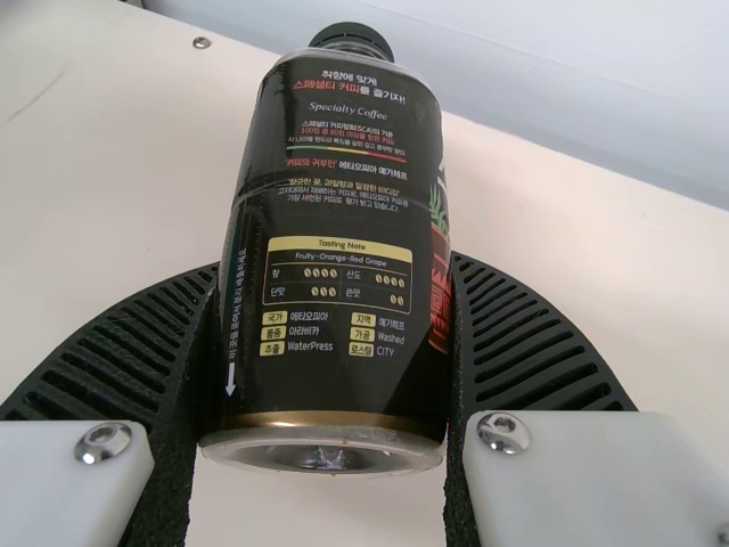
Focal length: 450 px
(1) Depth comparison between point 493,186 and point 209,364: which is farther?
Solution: point 493,186
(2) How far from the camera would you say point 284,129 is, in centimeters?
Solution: 10.6 cm
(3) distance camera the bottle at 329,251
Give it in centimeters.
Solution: 9.3 cm
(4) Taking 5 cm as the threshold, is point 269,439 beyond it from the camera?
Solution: yes
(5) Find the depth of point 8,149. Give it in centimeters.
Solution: 27.5 cm
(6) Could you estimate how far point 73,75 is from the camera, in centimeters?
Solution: 31.8 cm
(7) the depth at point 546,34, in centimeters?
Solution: 30.5 cm
